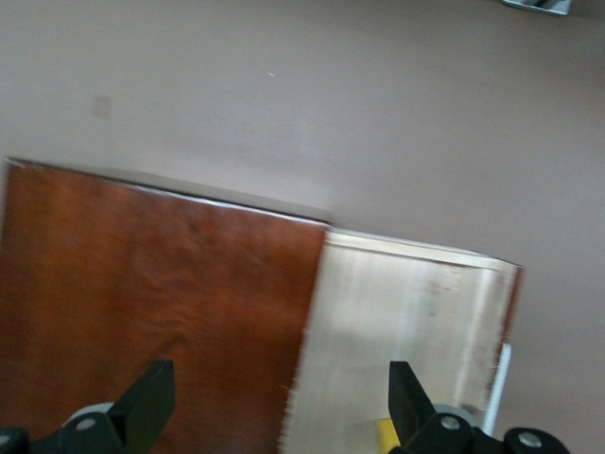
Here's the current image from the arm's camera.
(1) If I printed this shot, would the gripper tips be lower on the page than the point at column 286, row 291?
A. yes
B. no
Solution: A. yes
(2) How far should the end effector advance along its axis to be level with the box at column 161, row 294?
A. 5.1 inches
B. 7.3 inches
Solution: A. 5.1 inches
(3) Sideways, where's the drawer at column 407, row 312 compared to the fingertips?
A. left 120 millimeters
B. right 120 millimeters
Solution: B. right 120 millimeters
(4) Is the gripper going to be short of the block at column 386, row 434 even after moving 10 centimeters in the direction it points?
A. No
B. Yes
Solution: B. Yes
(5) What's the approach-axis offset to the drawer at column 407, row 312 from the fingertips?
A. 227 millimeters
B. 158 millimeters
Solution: A. 227 millimeters
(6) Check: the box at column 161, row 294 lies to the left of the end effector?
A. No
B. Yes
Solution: B. Yes
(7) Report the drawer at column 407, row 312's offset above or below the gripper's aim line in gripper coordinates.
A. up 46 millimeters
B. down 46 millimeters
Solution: B. down 46 millimeters
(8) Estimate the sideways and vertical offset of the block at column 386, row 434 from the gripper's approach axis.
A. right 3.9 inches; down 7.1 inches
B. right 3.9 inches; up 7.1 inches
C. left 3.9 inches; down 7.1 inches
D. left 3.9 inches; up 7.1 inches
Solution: A. right 3.9 inches; down 7.1 inches
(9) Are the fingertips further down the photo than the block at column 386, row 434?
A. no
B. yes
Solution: A. no
